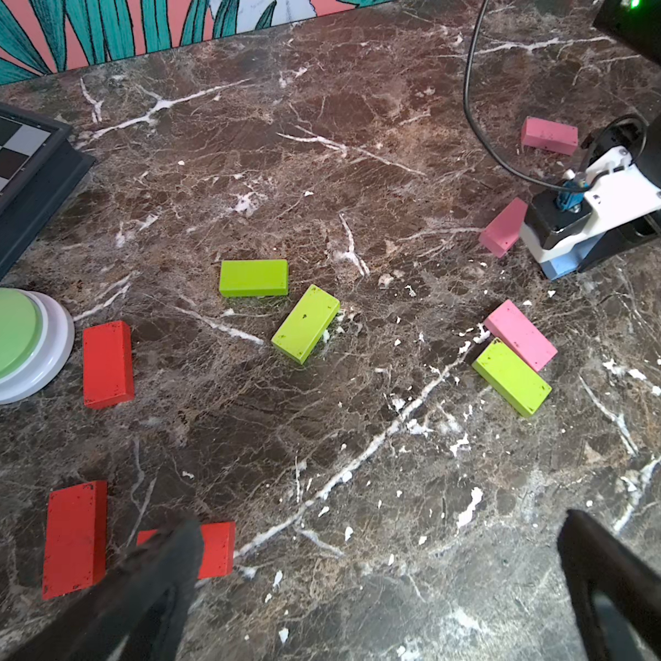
Operator: distance from fingertips to the paired pink block at (507, 322)? Roughly is fine.
Robot: My estimate: 266 millimetres.
Operator: What's the camera's distance to the paired lime green block at (499, 366)? Roughly is fine.
Robot: The depth is 314 millimetres.
Operator: Is the red block at (74, 561) still farther away than 38 millimetres along the line the tool tip is pointing?
Robot: yes
Operator: Need to know: does aligning with the paired lime green block at (499, 366) require a leftward move of the jaws?
Robot: no
